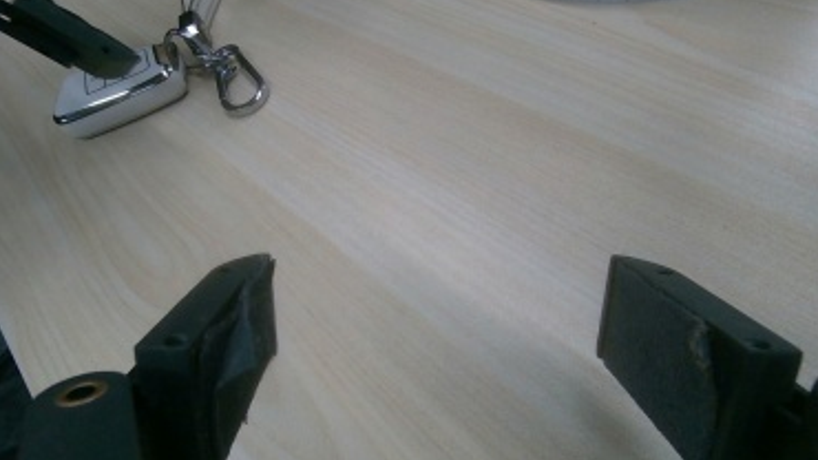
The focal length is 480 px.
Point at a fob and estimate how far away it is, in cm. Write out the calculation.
Pixel: (102, 102)
Edges: (56, 111), (185, 71)
Apparent size = sqrt((185 - 56)^2 + (111 - 71)^2) = 135 px
True size ≈ 6.5 cm
Depth = focal length * true size / apparent size = 480 * 6.5 / 135 = 23.1 cm
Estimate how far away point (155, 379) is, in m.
0.064
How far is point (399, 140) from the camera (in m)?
0.181
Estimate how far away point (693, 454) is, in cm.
7.3
